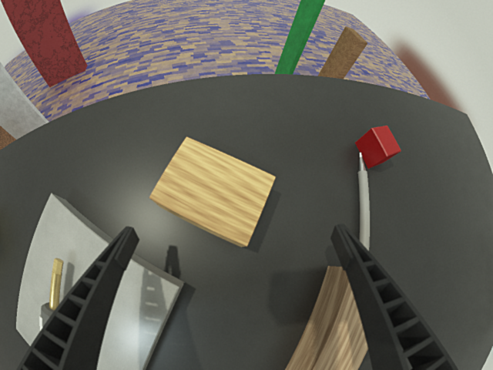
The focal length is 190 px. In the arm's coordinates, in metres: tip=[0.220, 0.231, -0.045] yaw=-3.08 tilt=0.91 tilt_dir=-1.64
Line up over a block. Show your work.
Block: pixel (213, 191)
Going straight down, the gripper lands at: (226, 241)
Gap right in the picture ≈ -0.009 m
Gap up in the picture ≈ 0.031 m
Picture right, in the arm's axes = (cos(yaw), sin(yaw)) = (cos(-3.08), sin(-3.08)) = (-0.998, -0.062)
Picture up, in the arm's axes = (-sin(yaw), cos(yaw)) = (0.062, -0.998)
Move = gap right * picture right + gap up * picture up = -0.009 * (-0.998, -0.062) + 0.031 * (0.062, -0.998) = (0.011, -0.030) m
Target = tip + move = (0.220, 0.231) + (0.011, -0.030) = (0.231, 0.201) m
Length of the move = sqrt(0.011^2 + (-0.030)^2) = 0.032 m
Already lined up (within 0.02 m)? 0.032 >= 0.02, so no
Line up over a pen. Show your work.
Pen: pixel (363, 204)
Going straight down, the gripper lands at: (226, 241)
Gap right in the picture ≈ 0.129 m
Gap up in the picture ≈ 0.026 m
Picture right, in the arm's axes = (cos(yaw), sin(yaw)) = (cos(-3.08), sin(-3.08)) = (-0.998, -0.062)
Picture up, in the arm's axes = (-sin(yaw), cos(yaw)) = (0.062, -0.998)
Move = gap right * picture right + gap up * picture up = 0.129 * (-0.998, -0.062) + 0.026 * (0.062, -0.998) = (-0.127, -0.034) m
Target = tip + move = (0.220, 0.231) + (-0.127, -0.034) = (0.093, 0.197) m
Length of the move = sqrt((-0.127)^2 + (-0.034)^2) = 0.131 m
Already lined up (within 0.02 m)? 0.131 >= 0.02, so no
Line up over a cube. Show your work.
Cube: pixel (377, 146)
Going straight down, the gripper lands at: (226, 241)
Gap right in the picture ≈ 0.149 m
Gap up in the picture ≈ 0.082 m
Picture right, in the arm's axes = (cos(yaw), sin(yaw)) = (cos(-3.08), sin(-3.08)) = (-0.998, -0.062)
Picture up, in the arm's axes = (-sin(yaw), cos(yaw)) = (0.062, -0.998)
Move = gap right * picture right + gap up * picture up = 0.149 * (-0.998, -0.062) + 0.082 * (0.062, -0.998) = (-0.144, -0.091) m
Target = tip + move = (0.220, 0.231) + (-0.144, -0.091) = (0.076, 0.140) m
Length of the move = sqrt((-0.144)^2 + (-0.091)^2) = 0.170 m
Already lined up (within 0.02 m)? 0.170 >= 0.02, so no
